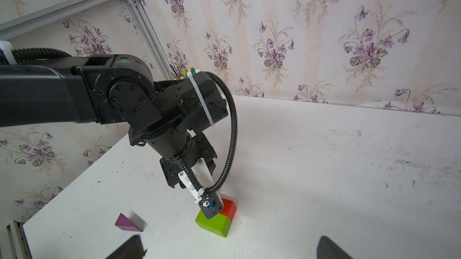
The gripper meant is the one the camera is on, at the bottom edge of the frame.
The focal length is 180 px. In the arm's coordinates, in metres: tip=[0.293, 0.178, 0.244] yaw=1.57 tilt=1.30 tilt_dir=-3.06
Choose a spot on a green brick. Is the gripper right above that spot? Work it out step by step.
Green brick: at (217, 224)
Spot straight below the gripper: below the image
Offset right in the image ≈ -0.075 m
Offset up in the image ≈ 0.112 m
Image right, in the arm's axes = (cos(yaw), sin(yaw)) = (cos(1.57), sin(1.57)) = (0.001, 1.000)
Image up, in the arm's axes = (-sin(yaw), cos(yaw)) = (-1.000, 0.001)
Move = offset right * image right + offset up * image up = -0.075 * (0.001, 1.000) + 0.112 * (-1.000, 0.001) = (-0.112, -0.075) m
Goal = tip + move = (0.293, 0.178) + (-0.112, -0.075) = (0.181, 0.103) m
Length of the move = sqrt((-0.112)^2 + (-0.075)^2) = 0.135 m
Lined up (within 0.02 m)? 0.135 >= 0.02, so no
